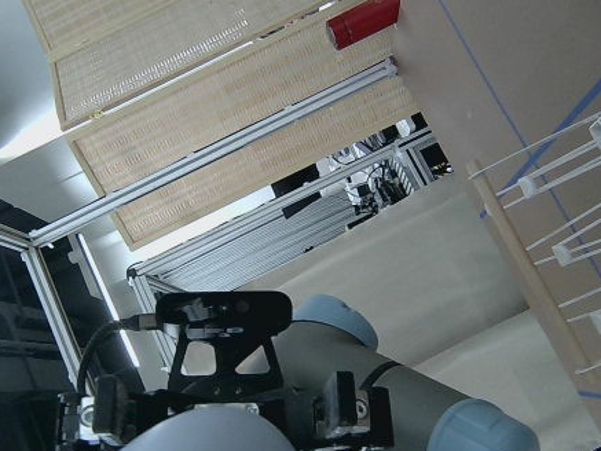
- the surface at (557,110) or the surface at (466,216) in front: The surface at (557,110).
- estimated depth of the surface at (260,127): 4.6 ft.
- the surface at (365,409) depth estimate: 0.9 ft.
- camera range to the surface at (559,426): 5.8 ft.
- camera range to the surface at (303,33): 6.1 ft.
- the surface at (129,448) depth value: 0.4 ft.
